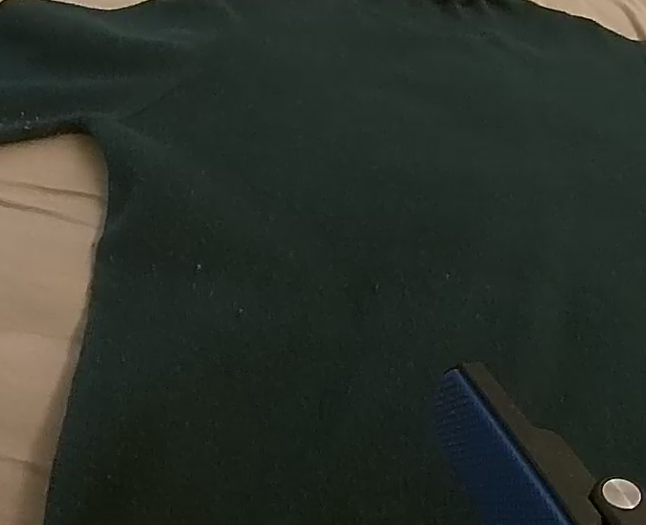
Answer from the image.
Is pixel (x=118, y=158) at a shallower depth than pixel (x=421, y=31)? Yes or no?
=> Yes
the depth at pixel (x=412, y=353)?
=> 10.3 inches
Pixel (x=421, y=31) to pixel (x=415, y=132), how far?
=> 5.5 inches
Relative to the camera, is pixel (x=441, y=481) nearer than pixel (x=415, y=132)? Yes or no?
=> Yes
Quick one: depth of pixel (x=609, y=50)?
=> 18.6 inches
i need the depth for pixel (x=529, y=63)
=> 17.2 inches
